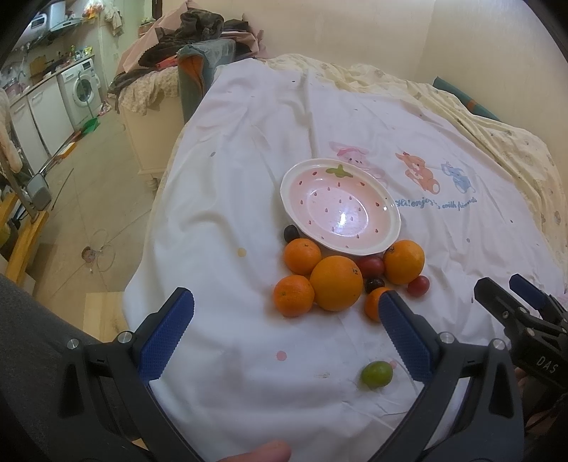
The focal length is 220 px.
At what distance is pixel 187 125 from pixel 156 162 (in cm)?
57.7

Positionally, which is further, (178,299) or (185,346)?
(185,346)

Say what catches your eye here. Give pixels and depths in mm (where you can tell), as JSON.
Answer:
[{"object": "green fruit", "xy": [376, 374], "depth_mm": 166}, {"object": "pink strawberry-pattern plate", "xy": [341, 208], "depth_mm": 349}, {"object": "floor", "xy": [89, 199]}]

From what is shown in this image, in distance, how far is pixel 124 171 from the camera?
1042 mm

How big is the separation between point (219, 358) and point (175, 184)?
265 millimetres

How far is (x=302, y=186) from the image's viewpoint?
1.162 feet

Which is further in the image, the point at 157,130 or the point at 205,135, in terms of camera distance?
the point at 157,130

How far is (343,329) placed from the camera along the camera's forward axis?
0.217 meters

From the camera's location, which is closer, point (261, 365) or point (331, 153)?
point (261, 365)

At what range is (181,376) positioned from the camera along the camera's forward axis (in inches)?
5.99

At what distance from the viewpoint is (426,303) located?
9.54 inches

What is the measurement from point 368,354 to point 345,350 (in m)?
0.029

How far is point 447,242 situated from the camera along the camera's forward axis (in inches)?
12.52

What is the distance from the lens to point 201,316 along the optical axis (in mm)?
191

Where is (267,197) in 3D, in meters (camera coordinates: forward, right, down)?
(0.319, -0.027, -0.046)

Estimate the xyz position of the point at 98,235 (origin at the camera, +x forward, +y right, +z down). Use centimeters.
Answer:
(77.9, -91.4, 3.5)

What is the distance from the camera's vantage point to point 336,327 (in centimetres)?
21.8

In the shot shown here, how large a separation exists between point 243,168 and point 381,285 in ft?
0.881
